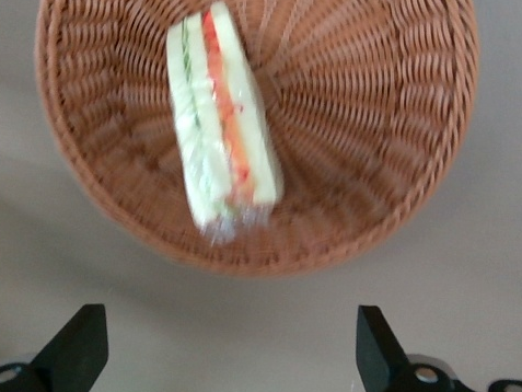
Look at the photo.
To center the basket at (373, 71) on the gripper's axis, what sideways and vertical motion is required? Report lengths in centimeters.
9.2 centimeters to the right, 10.3 centimeters up.
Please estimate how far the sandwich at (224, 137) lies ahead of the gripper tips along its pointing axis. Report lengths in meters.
0.093 meters.
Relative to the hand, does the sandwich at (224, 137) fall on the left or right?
Left.
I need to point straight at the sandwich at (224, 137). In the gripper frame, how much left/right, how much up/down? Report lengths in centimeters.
1.1 centimeters to the left, 6.0 centimeters up.
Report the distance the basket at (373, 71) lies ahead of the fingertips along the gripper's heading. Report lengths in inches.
6.7 inches.
